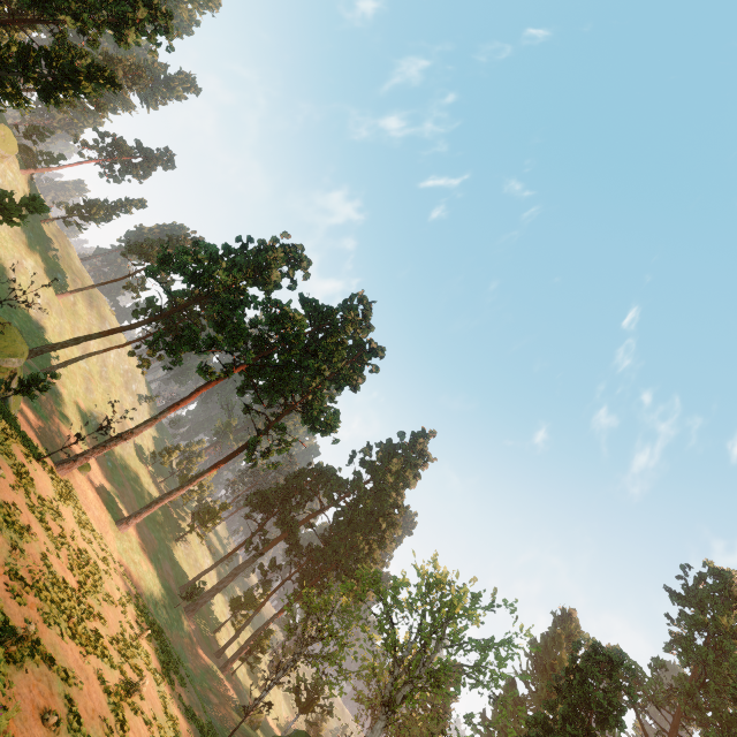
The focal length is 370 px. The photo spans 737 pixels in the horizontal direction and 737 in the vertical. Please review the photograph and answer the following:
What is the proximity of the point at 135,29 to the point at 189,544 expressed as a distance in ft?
214

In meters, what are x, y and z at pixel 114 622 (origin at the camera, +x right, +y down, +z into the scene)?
(-13.70, 13.70, 19.88)

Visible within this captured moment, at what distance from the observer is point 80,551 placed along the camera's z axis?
2127cm

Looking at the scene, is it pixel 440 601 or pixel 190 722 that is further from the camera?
pixel 440 601

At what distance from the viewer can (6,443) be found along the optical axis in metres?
20.4

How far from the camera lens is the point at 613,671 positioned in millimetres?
31375

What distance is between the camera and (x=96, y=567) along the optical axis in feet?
72.9

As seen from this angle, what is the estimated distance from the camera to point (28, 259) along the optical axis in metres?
50.6

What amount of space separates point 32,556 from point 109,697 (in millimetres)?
6408

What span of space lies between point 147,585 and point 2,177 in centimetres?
5777

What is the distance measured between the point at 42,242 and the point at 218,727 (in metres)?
68.3

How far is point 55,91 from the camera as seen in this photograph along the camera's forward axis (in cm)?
2752

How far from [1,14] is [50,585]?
58.5 m

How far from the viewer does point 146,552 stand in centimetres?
3950

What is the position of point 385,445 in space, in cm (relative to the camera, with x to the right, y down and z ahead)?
(288, 1321, 6356)

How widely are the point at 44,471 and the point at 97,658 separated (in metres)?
15.0

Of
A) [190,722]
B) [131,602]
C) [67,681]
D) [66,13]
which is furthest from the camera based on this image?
[66,13]

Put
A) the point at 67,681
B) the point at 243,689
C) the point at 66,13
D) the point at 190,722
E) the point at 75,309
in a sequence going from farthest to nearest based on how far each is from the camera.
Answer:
the point at 75,309 → the point at 243,689 → the point at 66,13 → the point at 190,722 → the point at 67,681

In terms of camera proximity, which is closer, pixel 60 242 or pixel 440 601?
pixel 440 601

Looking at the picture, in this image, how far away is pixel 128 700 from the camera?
51.0ft

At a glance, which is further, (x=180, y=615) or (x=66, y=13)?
(x=180, y=615)

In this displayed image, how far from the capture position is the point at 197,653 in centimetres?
3903

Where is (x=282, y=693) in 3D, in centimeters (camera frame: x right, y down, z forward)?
(-1685, 6389, 7238)
